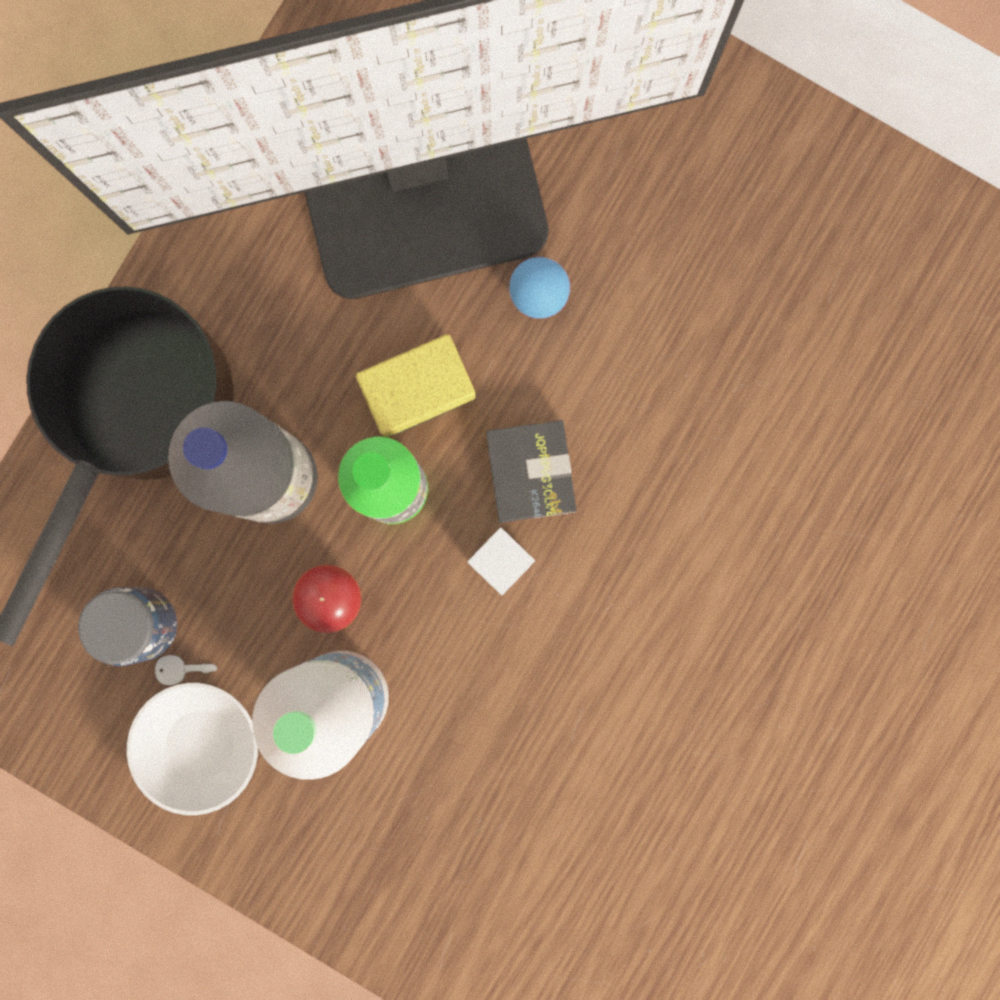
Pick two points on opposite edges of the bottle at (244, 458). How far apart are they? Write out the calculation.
Real size: about 8.3 cm
Endpoints: (232, 514), (255, 412)
Size in the image = sqrt((255 - 232)^2 + (514 - 412)^2) = 105 px
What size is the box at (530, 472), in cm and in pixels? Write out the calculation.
Real size: about 8.7 cm
Endpoints: (524, 425), (537, 517)
Size in the image = sqrt((537 - 524)^2 + (517 - 425)^2) = 93 px
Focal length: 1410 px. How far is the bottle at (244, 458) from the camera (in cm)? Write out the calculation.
Distance from the camera = focal length * real size / size in the image = 1410 * 8.3 / 105 = 111.5 cm
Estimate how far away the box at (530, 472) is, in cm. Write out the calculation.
Distance from the camera = focal length * real size / size in the image = 1410 * 8.7 / 93 = 131.9 cm
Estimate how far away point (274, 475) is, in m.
1.117
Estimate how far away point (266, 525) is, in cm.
134.9
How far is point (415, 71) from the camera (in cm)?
103.2
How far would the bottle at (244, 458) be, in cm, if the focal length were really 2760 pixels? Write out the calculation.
Distance from the camera = focal length * real size / size in the image = 2760 * 8.3 / 105 = 218.2 cm
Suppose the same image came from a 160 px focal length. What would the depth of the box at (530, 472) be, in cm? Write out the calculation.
Distance from the camera = focal length * real size / size in the image = 160 * 8.7 / 93 = 15.0 cm
